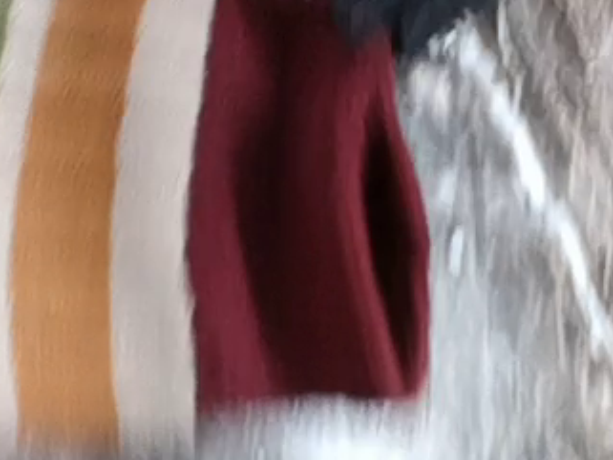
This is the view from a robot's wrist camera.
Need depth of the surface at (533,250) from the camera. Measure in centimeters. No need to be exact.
approximately 12 centimeters
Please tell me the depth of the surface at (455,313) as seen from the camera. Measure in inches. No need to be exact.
approximately 5 inches
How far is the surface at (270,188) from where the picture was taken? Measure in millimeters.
approximately 103 millimeters
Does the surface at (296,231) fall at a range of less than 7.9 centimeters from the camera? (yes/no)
no
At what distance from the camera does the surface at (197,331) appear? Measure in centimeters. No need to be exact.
approximately 10 centimeters
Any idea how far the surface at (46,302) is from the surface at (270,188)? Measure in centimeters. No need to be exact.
approximately 4 centimeters
